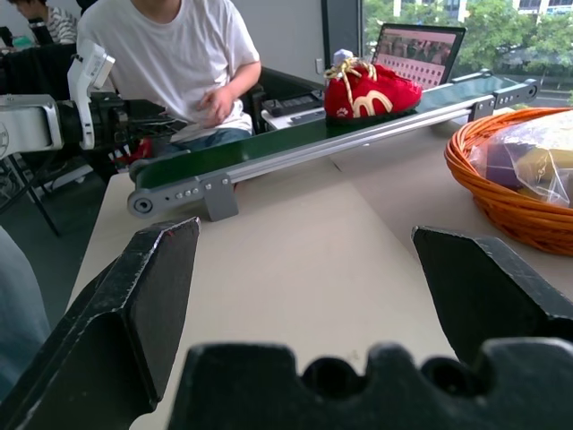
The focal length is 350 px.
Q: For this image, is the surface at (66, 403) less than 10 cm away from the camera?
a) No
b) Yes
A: b
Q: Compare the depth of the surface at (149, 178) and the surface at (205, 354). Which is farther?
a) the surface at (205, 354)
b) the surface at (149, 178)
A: b
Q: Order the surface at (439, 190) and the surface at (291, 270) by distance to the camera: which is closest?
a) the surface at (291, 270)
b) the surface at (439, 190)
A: a
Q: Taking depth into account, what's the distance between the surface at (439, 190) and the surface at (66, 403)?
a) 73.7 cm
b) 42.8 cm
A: b
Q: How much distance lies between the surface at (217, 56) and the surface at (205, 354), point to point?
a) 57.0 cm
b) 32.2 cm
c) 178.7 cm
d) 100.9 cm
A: d
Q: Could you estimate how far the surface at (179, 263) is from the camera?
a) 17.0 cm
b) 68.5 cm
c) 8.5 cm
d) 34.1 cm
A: c
